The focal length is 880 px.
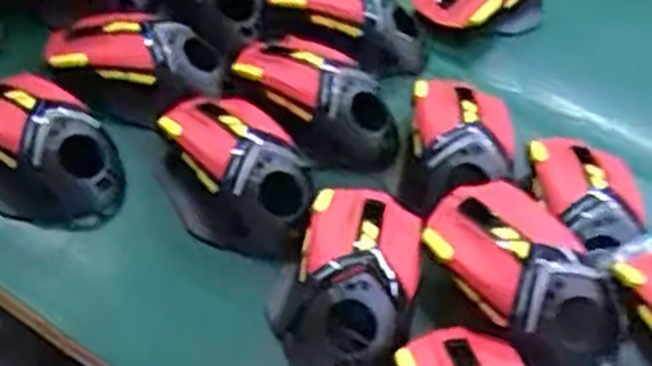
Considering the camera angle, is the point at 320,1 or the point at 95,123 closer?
the point at 95,123

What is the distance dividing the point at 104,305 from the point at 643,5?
69.3cm

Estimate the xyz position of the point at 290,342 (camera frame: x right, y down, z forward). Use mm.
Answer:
(-18, 83, 457)

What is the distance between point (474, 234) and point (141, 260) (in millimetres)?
186

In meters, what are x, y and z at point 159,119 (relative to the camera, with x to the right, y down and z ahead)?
(-0.104, -0.040, 0.546)

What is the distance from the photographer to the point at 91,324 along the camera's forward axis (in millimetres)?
471

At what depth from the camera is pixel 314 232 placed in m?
0.475

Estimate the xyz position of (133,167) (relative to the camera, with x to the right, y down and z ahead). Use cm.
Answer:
(-11.4, -1.0, 52.1)

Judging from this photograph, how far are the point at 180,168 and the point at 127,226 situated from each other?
4.6 centimetres

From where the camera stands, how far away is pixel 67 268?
0.489 m

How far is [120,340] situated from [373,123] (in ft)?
0.669

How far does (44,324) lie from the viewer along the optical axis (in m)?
0.461

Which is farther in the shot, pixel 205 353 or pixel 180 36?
pixel 180 36

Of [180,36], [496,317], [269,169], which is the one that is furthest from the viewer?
[180,36]

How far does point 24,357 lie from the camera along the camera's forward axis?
0.602 meters

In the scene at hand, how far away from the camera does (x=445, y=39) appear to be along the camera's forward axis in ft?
2.088

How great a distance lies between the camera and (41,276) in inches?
18.99

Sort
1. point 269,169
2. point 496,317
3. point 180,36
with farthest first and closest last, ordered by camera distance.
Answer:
point 180,36, point 269,169, point 496,317

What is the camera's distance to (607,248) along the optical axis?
19.00 inches

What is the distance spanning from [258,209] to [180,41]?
0.142 metres

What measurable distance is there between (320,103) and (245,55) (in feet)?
0.217

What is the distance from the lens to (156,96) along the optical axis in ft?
1.812
